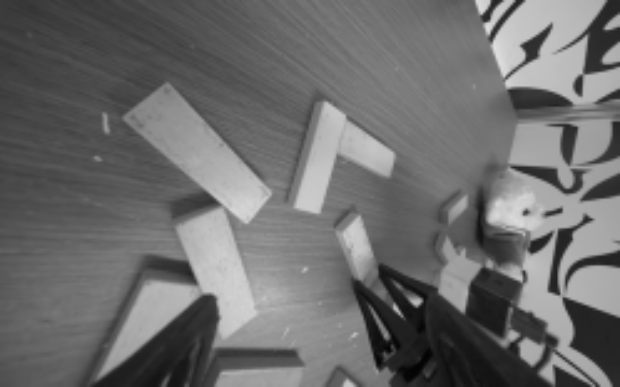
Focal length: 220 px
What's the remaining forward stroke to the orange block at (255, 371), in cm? 3.0
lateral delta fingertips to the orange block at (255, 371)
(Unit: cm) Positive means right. -4.9
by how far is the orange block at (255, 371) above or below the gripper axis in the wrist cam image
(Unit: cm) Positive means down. +11.6
